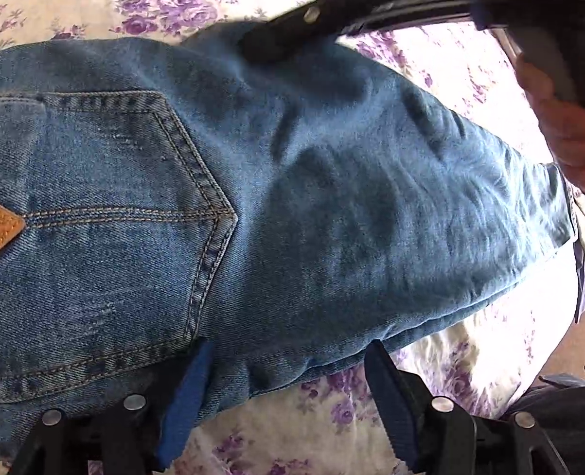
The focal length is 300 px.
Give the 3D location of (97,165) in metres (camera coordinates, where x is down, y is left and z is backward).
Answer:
(-0.030, 0.074, -0.096)

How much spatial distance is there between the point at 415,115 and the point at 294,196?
0.118 m

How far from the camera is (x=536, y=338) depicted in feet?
0.835

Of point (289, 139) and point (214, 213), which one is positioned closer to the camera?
point (214, 213)

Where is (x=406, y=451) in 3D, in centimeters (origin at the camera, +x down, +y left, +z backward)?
(5.7, -3.2, -6.2)

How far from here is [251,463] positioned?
0.109 meters

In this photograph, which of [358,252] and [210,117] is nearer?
[210,117]

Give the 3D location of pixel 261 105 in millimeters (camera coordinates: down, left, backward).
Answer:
(-64, 14, -135)

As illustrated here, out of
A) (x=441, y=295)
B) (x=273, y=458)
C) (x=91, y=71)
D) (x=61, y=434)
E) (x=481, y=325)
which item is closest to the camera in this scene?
(x=61, y=434)

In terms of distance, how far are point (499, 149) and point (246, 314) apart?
0.961ft

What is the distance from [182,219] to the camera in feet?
0.365

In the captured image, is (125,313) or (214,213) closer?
(125,313)

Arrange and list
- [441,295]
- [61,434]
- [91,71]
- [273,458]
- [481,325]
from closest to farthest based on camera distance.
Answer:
[61,434], [91,71], [273,458], [441,295], [481,325]

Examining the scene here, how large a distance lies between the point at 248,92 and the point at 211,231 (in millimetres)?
70

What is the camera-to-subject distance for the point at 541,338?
0.872 feet

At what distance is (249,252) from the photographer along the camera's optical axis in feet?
0.410

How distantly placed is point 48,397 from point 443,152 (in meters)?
0.265

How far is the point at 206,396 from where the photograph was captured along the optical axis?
103mm

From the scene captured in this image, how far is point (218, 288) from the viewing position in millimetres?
116

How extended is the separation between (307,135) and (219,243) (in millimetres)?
71

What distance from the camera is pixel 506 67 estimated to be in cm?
39.5

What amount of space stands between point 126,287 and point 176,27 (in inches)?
5.79

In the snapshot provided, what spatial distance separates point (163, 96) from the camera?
0.367ft
